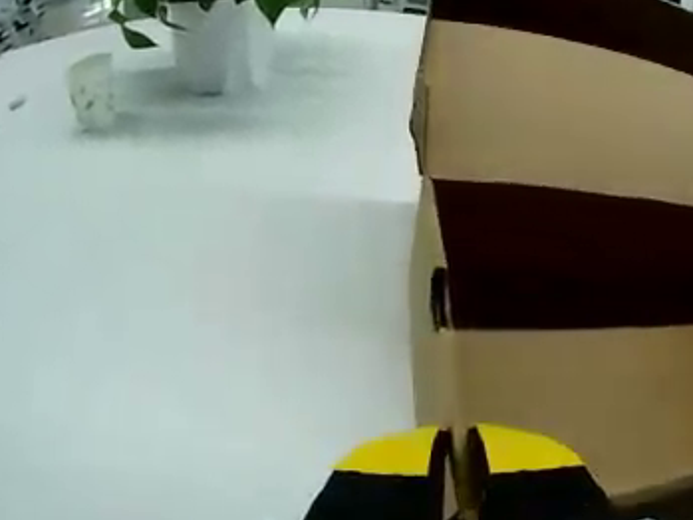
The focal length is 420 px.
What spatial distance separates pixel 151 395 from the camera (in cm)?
21.4

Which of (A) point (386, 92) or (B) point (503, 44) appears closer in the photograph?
(B) point (503, 44)

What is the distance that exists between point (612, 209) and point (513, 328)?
0.086 meters

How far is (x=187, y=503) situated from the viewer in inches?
6.78

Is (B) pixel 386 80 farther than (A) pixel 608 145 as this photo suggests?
Yes

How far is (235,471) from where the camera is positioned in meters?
0.186

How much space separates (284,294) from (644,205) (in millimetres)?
220

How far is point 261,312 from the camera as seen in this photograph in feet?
0.843

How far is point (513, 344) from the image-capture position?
0.694ft

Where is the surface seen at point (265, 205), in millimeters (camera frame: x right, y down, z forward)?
(-66, -42, 332)

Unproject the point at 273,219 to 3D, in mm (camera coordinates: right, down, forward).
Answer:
(-57, -30, 320)

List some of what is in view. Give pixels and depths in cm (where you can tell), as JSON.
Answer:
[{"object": "small white cup", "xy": [94, 88]}, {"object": "white table", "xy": [112, 346], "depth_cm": 23.6}]

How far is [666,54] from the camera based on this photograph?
215mm

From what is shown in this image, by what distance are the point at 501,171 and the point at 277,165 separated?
223 mm

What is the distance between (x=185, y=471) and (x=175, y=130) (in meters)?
0.367

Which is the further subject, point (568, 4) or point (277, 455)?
point (568, 4)

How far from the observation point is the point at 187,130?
43.1 cm

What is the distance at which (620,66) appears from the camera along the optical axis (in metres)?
0.221
